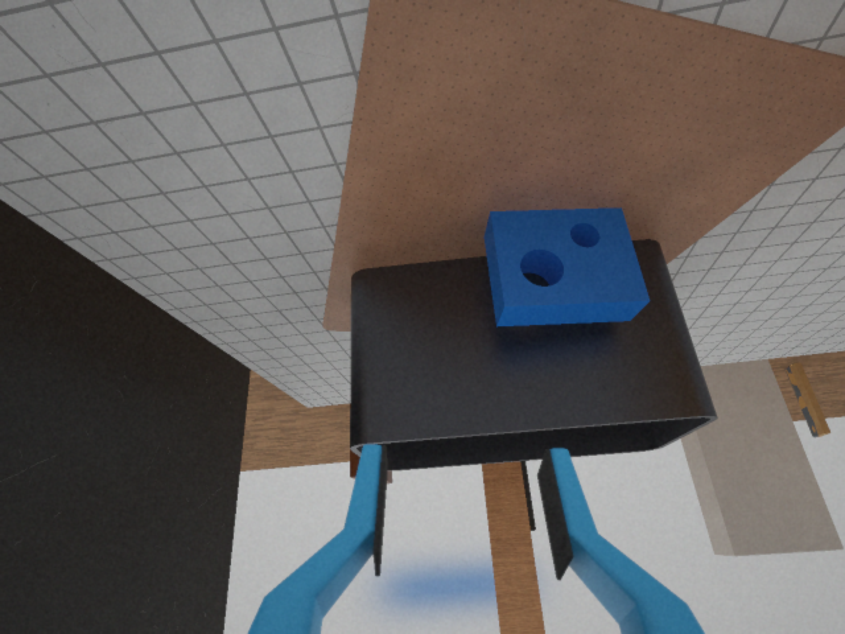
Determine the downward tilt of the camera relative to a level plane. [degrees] 26
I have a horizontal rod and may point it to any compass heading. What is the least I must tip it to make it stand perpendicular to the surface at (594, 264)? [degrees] 0
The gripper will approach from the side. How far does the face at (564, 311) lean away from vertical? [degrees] 89
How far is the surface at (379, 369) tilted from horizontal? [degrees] 90
